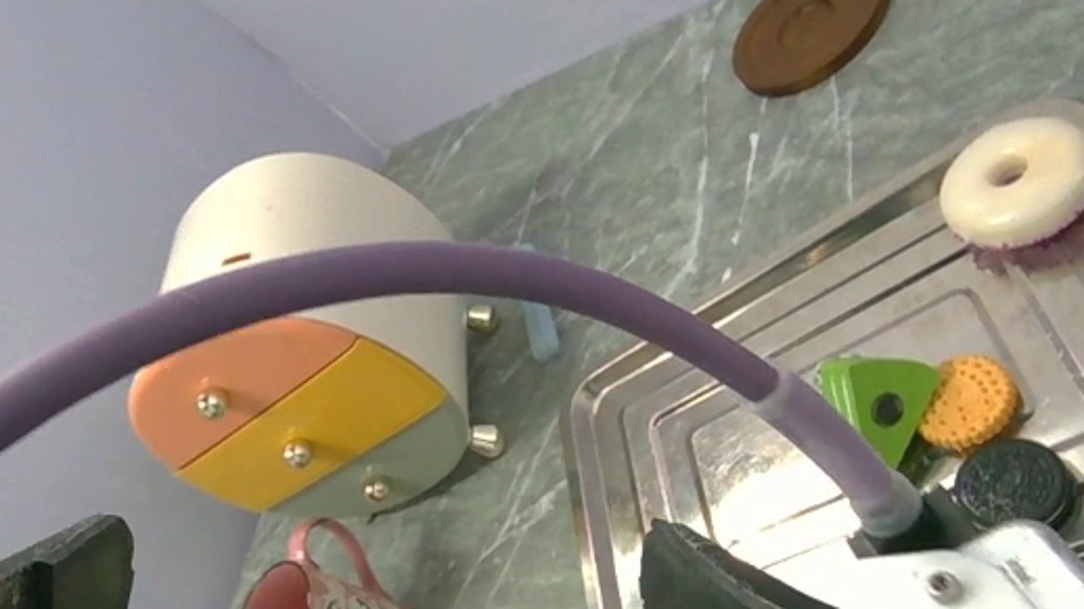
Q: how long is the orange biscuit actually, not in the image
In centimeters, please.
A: about 5.1 cm
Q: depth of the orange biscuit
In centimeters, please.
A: about 44.0 cm
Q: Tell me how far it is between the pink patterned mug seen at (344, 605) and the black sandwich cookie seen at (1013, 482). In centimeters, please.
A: about 39.9 cm
